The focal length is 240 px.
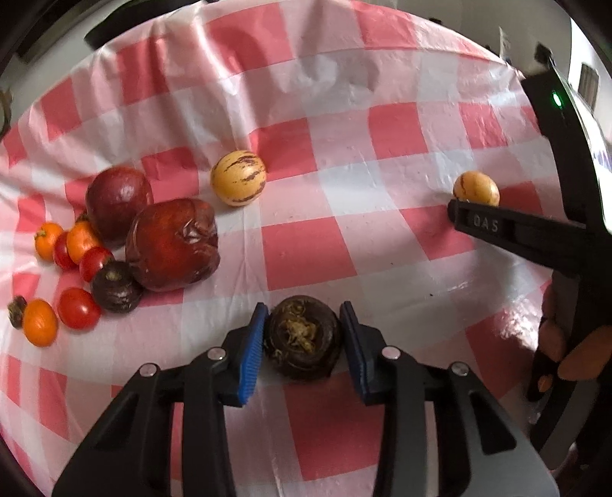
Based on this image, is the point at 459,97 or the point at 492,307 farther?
the point at 459,97

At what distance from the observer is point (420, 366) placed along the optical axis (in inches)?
2.62

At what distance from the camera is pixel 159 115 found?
14.6 cm

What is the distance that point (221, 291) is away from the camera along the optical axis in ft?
0.459

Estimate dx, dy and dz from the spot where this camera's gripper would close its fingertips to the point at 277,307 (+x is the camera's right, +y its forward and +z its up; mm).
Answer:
(-13, -20, 8)

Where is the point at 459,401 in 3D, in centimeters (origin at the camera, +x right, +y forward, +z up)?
(4.6, 4.9, -4.5)

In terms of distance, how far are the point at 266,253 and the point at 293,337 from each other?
73 mm

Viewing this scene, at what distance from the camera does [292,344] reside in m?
0.099

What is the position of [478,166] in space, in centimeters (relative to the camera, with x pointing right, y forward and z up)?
(18.4, 19.1, 9.1)

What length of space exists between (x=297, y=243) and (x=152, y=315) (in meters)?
0.112

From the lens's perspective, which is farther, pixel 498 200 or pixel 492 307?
pixel 498 200

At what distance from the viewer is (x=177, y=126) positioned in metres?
0.159

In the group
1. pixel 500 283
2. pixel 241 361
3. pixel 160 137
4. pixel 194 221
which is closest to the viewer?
pixel 241 361

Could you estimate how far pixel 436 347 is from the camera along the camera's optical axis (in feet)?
0.375

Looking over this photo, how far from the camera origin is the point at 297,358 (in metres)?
0.097

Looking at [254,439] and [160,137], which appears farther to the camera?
[160,137]

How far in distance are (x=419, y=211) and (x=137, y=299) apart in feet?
0.746

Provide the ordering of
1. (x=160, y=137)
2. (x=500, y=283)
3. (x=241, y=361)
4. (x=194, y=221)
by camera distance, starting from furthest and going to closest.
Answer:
(x=160, y=137)
(x=500, y=283)
(x=194, y=221)
(x=241, y=361)

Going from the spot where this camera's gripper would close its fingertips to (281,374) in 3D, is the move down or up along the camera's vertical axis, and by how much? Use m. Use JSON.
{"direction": "down", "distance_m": 0.028}

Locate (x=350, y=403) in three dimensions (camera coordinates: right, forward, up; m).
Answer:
(0.022, 0.098, -0.076)

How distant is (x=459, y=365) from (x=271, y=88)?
0.700ft

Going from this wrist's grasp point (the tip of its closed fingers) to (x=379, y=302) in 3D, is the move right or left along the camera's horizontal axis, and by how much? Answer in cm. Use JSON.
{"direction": "right", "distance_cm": 4.4}

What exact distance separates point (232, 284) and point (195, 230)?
4.4cm

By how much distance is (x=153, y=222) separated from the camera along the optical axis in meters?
0.108

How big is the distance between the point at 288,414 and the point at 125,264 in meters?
0.136

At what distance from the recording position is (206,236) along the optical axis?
12.2cm

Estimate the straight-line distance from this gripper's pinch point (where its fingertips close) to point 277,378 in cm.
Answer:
4.1
